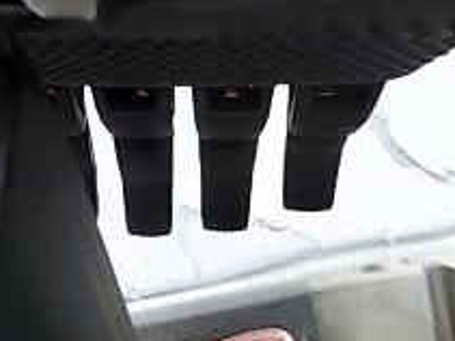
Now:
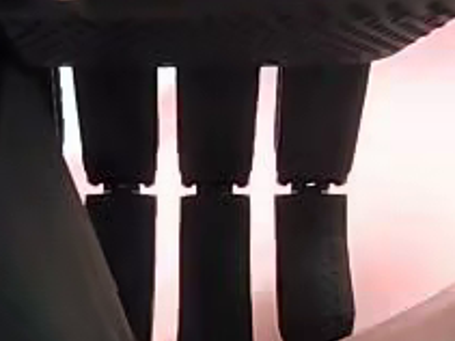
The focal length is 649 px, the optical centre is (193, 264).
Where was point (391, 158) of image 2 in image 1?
hidden
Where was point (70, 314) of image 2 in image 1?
on the gripper
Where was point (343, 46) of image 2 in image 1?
on the gripper
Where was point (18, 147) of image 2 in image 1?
on the gripper
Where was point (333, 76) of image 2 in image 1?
on the gripper
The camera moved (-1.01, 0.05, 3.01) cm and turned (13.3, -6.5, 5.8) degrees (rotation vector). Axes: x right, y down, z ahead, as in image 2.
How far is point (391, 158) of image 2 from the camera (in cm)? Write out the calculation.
Same point in image 1: hidden, so can't triangulate
Estimated depth ≈ 17.3 cm
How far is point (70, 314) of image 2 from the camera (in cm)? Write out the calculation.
Same point in image 1: it moves with the camera, so can't triangulate
Estimated depth ≈ 6.0 cm
